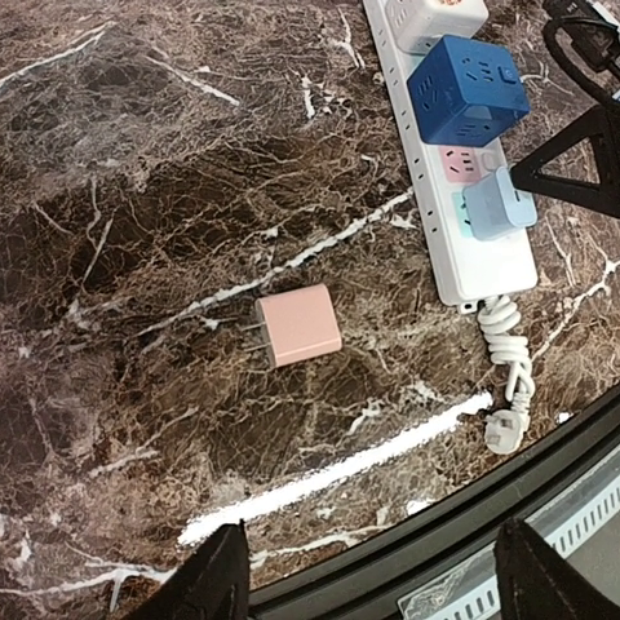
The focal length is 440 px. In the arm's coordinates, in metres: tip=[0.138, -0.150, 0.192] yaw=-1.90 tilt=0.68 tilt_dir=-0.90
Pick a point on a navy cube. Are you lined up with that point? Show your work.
Navy cube: pixel (469, 97)
Going straight down, the gripper lands at: (255, 439)
Gap right in the picture ≈ 0.110 m
Gap up in the picture ≈ 0.208 m
Picture right, in the arm's axes = (cos(yaw), sin(yaw)) = (cos(-1.90), sin(-1.90)) = (-0.323, -0.946)
Picture up, in the arm's axes = (-sin(yaw), cos(yaw)) = (0.946, -0.323)
Move = gap right × picture right + gap up × picture up = 0.110 × (-0.323, -0.946) + 0.208 × (0.946, -0.323) = (0.161, -0.171) m
Target = tip + move = (0.138, -0.150) + (0.161, -0.171) = (0.299, -0.321) m
Length of the move = √(0.161² + (-0.171)²) = 0.235 m
Lined up (within 0.02 m)? 0.235 ≥ 0.02, so no
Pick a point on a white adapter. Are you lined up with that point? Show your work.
White adapter: pixel (420, 22)
Going straight down, the gripper lands at: (255, 439)
Gap right in the picture ≈ 0.093 m
Gap up in the picture ≈ 0.288 m
Picture right, in the arm's axes = (cos(yaw), sin(yaw)) = (cos(-1.90), sin(-1.90)) = (-0.323, -0.946)
Picture up, in the arm's axes = (-sin(yaw), cos(yaw)) = (0.946, -0.323)
Move = gap right × picture right + gap up × picture up = 0.093 × (-0.323, -0.946) + 0.288 × (0.946, -0.323) = (0.242, -0.181) m
Target = tip + move = (0.138, -0.150) + (0.242, -0.181) = (0.380, -0.331) m
Length of the move = √(0.242² + (-0.181)²) = 0.302 m
Lined up (within 0.02 m)? 0.302 ≥ 0.02, so no
